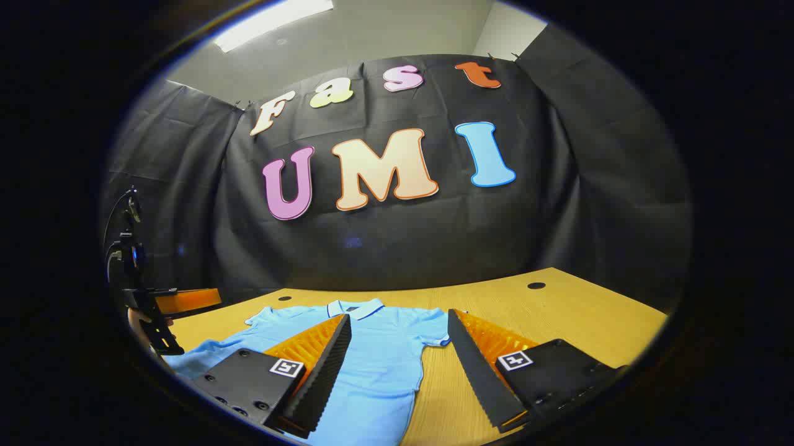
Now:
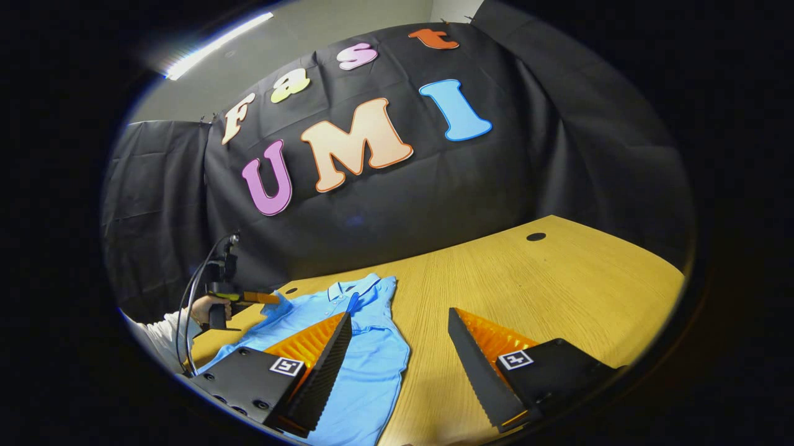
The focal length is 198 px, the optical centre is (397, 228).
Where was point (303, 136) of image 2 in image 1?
[334, 149]
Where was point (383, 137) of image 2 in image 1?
[412, 169]
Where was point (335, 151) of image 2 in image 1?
[364, 172]
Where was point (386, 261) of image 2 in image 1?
[389, 289]
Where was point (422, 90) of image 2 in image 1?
[457, 129]
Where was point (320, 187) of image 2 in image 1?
[340, 204]
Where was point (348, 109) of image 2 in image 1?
[384, 132]
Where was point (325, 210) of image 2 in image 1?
[340, 228]
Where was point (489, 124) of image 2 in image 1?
[513, 175]
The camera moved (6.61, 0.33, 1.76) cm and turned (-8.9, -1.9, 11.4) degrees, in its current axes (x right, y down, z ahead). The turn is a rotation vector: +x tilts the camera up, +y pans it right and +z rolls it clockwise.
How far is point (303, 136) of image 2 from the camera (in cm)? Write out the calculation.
In image 1: (334, 149)
Lens distortion: too large to triangulate
Depth ≈ 61.5 cm
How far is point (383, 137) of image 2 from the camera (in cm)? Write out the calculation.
In image 1: (412, 169)
Lens distortion: too large to triangulate
Depth ≈ 59.4 cm
